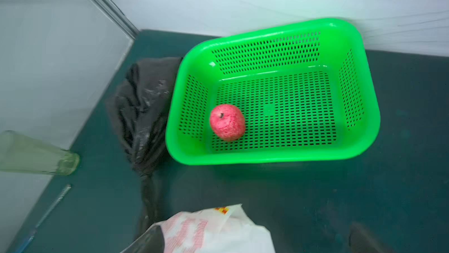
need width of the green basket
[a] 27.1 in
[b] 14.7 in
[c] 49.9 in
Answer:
b
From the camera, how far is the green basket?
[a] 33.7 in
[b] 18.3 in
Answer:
b
